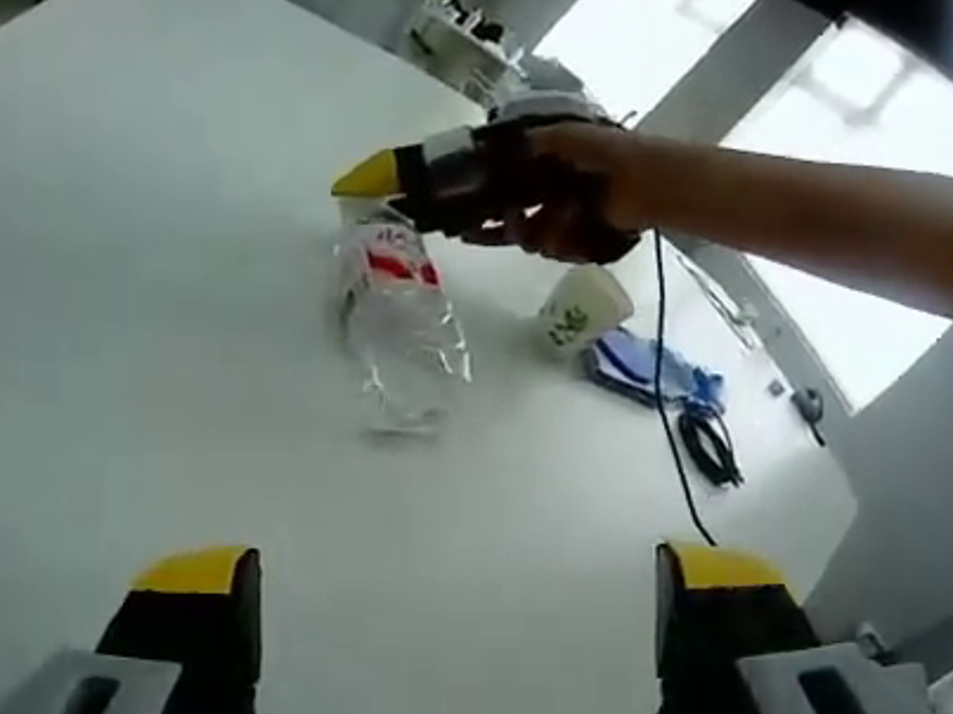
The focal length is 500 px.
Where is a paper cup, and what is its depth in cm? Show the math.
Pixel: (590, 301)
Edge pixels: (560, 282), (597, 337)
Span in the image = √((597 − 560)² + (337 − 282)²) = 66 px
True span ≈ 5.9 cm
Distance from the camera = focal length × true span ÷ span in the image = 500 × 5.9 ÷ 66 = 44.7 cm
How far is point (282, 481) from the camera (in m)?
0.204
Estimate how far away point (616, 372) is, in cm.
51.3
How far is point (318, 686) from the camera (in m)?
0.149
